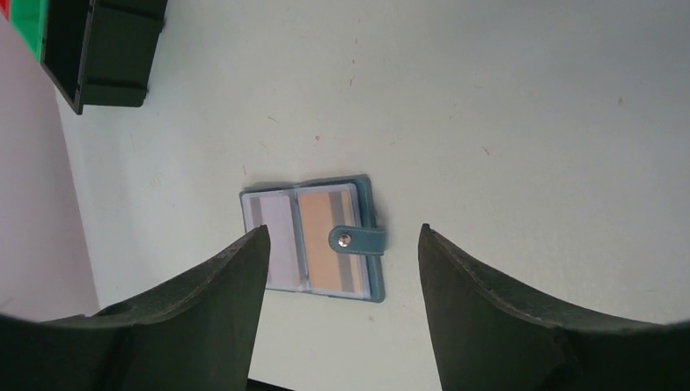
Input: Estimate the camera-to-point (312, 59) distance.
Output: 323 mm.
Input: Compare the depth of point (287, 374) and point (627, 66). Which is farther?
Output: Point (287, 374).
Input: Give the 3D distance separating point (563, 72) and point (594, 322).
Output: 197 mm.
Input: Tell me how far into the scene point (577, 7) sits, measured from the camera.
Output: 209 mm.
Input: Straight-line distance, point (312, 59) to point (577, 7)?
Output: 195 mm.
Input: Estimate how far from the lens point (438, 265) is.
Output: 117 mm.
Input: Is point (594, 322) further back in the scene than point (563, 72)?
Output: No.
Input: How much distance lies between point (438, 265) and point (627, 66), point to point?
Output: 173 mm.
